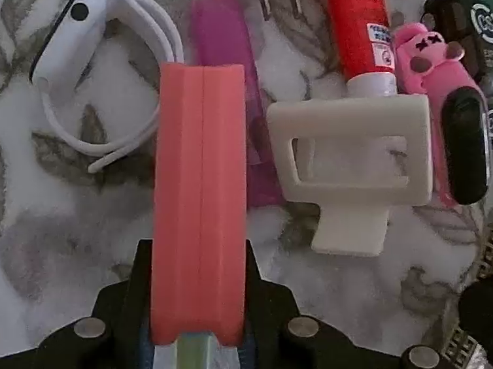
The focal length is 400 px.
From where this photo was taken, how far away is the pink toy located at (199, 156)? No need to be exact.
4 inches
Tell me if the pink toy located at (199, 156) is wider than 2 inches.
no
